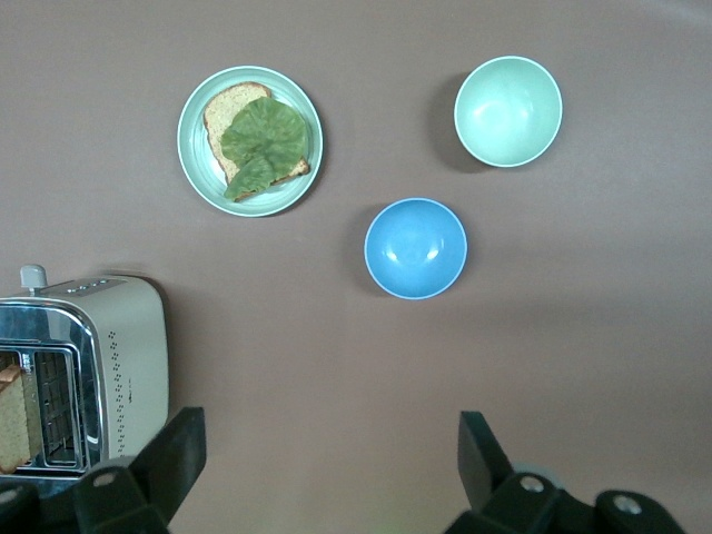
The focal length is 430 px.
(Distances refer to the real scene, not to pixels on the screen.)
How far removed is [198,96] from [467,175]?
386 millimetres

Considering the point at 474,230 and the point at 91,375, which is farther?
the point at 474,230

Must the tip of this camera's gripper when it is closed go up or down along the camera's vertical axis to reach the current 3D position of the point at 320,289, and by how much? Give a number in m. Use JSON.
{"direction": "up", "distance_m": 0.036}

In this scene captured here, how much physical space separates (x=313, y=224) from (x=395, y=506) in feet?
1.535

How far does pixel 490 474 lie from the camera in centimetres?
11.4

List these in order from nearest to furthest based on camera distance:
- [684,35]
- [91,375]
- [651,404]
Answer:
[91,375], [684,35], [651,404]

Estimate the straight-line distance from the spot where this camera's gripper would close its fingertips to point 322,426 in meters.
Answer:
0.540

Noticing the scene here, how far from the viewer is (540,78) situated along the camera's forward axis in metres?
0.542

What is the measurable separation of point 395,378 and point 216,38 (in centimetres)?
54.9

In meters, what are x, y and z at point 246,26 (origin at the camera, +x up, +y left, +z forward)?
(0.335, 0.154, 0.583)

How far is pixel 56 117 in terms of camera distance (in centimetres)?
60.8

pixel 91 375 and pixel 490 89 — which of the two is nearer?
pixel 91 375

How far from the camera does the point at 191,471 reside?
0.140 meters

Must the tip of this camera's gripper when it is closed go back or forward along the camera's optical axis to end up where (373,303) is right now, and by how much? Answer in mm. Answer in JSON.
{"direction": "forward", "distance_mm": 476}

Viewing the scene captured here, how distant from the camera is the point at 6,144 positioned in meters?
0.616

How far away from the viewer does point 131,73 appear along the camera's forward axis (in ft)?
1.957

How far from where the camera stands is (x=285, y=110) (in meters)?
0.573

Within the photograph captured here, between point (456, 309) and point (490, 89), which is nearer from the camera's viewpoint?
point (490, 89)

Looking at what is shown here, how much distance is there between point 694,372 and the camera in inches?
25.17

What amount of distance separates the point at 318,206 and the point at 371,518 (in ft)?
1.659

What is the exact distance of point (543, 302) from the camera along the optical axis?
0.631m

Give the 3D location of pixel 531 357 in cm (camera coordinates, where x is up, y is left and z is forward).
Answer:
(-12.9, -25.7, 64.4)

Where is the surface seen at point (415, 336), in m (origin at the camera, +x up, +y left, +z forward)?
(-0.097, -0.084, 0.645)

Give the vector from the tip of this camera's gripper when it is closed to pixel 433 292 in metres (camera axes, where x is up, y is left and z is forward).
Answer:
(0.035, -0.110, 0.418)

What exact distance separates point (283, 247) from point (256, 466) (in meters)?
0.355

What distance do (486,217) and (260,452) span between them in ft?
1.645

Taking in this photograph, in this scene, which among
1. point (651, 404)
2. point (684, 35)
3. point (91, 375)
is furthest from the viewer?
point (651, 404)
